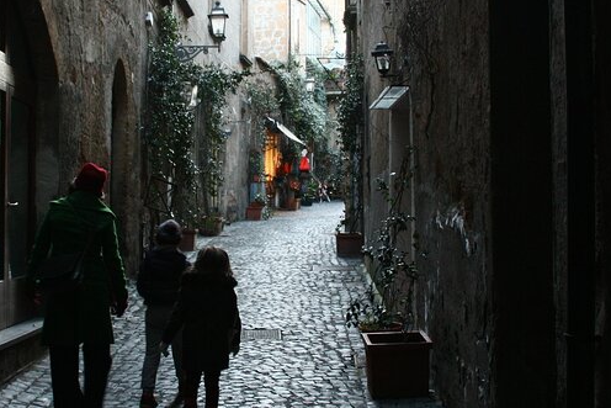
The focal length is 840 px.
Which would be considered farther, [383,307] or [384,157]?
[384,157]

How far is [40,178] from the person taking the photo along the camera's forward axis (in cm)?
674

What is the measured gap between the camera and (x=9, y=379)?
18.3 feet

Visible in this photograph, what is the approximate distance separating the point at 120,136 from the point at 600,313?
8372 millimetres

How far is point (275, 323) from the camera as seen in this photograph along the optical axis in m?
7.93

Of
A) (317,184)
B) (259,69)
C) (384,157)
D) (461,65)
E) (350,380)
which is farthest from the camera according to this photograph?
(317,184)

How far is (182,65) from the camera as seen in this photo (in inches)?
492

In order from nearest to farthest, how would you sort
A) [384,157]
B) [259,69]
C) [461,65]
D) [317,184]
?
[461,65] < [384,157] < [259,69] < [317,184]

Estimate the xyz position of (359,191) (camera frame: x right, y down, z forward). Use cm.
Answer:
(89, -21, 1404)

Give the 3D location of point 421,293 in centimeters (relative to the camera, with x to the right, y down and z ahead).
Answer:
(85, 66, 619)

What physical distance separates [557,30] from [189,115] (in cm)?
1036

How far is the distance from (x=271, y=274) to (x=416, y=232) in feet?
17.0

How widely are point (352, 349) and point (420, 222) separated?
1315 mm

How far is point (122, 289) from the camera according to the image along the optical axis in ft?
16.4

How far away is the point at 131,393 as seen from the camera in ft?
18.1

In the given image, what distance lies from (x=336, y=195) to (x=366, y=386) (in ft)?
96.8

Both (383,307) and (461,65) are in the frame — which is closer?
(461,65)

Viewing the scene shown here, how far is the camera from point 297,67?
92.2ft

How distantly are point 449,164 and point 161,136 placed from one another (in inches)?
294

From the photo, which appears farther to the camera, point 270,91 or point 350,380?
point 270,91

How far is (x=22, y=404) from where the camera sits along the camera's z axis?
516 cm

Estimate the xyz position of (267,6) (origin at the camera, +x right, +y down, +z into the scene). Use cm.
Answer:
(-127, -667, 2817)

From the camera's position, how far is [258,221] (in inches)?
850
